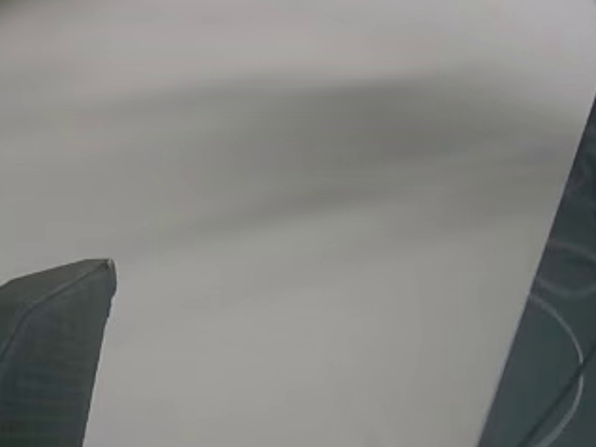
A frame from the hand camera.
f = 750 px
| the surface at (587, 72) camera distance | 42.3 cm |
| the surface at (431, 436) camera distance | 22.7 cm |
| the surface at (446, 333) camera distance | 26.0 cm |
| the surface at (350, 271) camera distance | 27.2 cm |
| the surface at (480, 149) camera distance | 34.7 cm |
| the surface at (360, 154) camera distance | 32.4 cm |
